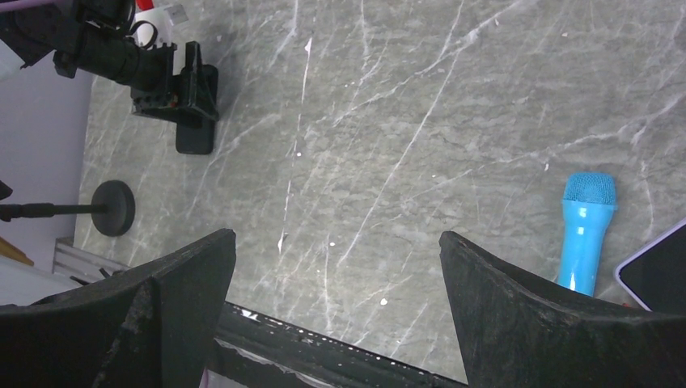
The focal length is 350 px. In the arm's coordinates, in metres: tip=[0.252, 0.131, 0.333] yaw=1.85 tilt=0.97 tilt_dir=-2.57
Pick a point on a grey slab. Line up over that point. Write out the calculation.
Grey slab: at (417, 112)
Spot straight below the gripper: (446, 217)
Error right in the picture ≈ -0.034 m
Error up in the picture ≈ 0.137 m
Picture right, in the arm's axes = (cos(yaw), sin(yaw)) = (cos(1.85), sin(1.85)) = (-0.276, 0.961)
Picture up, in the arm's axes = (-sin(yaw), cos(yaw)) = (-0.961, -0.276)
Move = error right × picture right + error up × picture up = -0.034 × (-0.276, 0.961) + 0.137 × (-0.961, -0.276) = (-0.122, -0.070) m
New position = tip + move = (0.252, 0.131) + (-0.122, -0.070) = (0.130, 0.061) m
Length of the move = √((-0.122)² + (-0.070)²) = 0.141 m
Lined up before the move (within 0.02 m)? 0.141 ≥ 0.02, so no
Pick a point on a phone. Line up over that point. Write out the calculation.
Phone: at (651, 272)
Spot straight below the gripper: (446, 217)
Error right in the picture ≈ 0.208 m
Error up in the picture ≈ -0.056 m
Picture right, in the arm's axes = (cos(yaw), sin(yaw)) = (cos(1.85), sin(1.85)) = (-0.276, 0.961)
Picture up, in the arm's axes = (-sin(yaw), cos(yaw)) = (-0.961, -0.276)
Move = error right × picture right + error up × picture up = 0.208 × (-0.276, 0.961) + (-0.056) × (-0.961, -0.276) = (-0.004, 0.215) m
New position = tip + move = (0.252, 0.131) + (-0.004, 0.215) = (0.248, 0.346) m
Length of the move = √((-0.004)² + 0.215²) = 0.215 m
Lined up before the move (within 0.02 m)? 0.215 ≥ 0.02, so no
